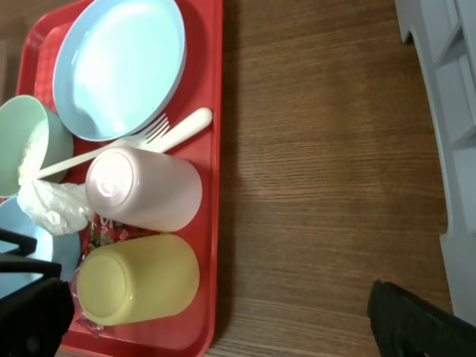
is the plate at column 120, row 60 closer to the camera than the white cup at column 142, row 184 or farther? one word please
Farther.

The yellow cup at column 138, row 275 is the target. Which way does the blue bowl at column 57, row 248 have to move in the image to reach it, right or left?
Right.

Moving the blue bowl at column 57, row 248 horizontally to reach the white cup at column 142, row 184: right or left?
Right.

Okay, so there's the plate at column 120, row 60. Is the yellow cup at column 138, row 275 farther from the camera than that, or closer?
Closer.

